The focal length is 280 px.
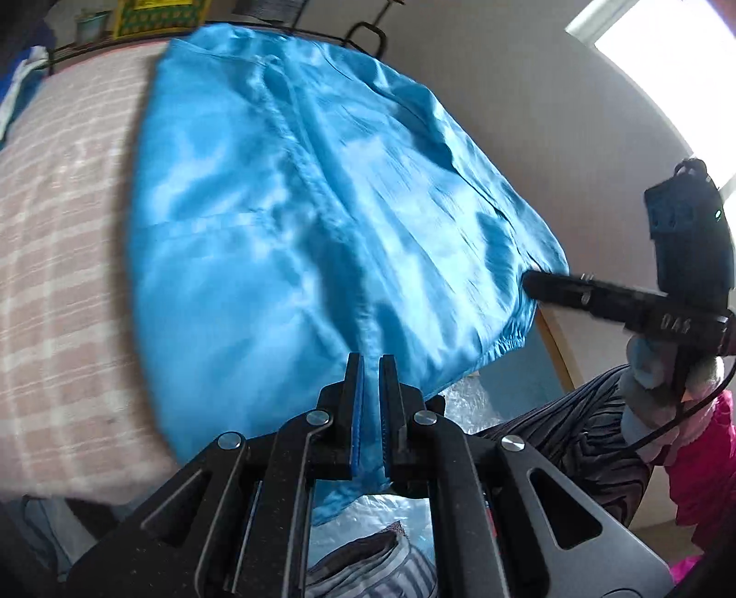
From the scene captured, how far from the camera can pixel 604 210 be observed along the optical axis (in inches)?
28.88

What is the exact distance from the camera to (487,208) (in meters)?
0.353

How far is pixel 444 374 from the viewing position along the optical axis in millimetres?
196

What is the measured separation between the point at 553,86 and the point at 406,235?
1.101 metres

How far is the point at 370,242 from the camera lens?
0.677 feet

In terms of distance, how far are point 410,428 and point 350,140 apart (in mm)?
279

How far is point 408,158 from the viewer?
0.310 metres

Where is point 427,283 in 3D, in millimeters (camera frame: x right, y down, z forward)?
(46, -7, 222)

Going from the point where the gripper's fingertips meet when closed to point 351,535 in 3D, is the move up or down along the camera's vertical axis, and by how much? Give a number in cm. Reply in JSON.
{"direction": "down", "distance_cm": 37.2}

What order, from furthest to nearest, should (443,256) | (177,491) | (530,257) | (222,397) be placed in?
(530,257) → (443,256) → (222,397) → (177,491)

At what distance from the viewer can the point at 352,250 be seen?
18.7cm

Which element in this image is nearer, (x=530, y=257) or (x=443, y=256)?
(x=443, y=256)

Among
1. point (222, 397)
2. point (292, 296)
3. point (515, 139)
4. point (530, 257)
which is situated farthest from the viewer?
point (515, 139)

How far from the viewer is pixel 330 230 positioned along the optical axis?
0.617ft

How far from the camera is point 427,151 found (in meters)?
0.354

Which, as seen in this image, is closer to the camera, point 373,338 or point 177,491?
point 177,491

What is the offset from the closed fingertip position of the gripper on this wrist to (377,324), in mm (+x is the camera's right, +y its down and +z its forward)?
(6, -15, 43)

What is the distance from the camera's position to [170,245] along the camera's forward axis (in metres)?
0.126

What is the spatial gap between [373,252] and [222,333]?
0.385 ft

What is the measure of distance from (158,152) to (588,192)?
3.839 ft

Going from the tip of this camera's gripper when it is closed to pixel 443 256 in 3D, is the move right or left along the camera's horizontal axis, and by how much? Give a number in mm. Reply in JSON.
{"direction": "right", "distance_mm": 67}

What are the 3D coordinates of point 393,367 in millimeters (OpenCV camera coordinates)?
(10, 30, 109)

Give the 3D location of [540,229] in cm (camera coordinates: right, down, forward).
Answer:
(31.4, -11.6, 44.2)

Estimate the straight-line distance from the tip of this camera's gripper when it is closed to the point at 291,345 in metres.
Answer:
0.045

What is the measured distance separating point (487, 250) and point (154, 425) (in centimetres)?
33.0

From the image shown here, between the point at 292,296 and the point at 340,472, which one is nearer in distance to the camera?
the point at 340,472

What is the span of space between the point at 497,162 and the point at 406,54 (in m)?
0.837
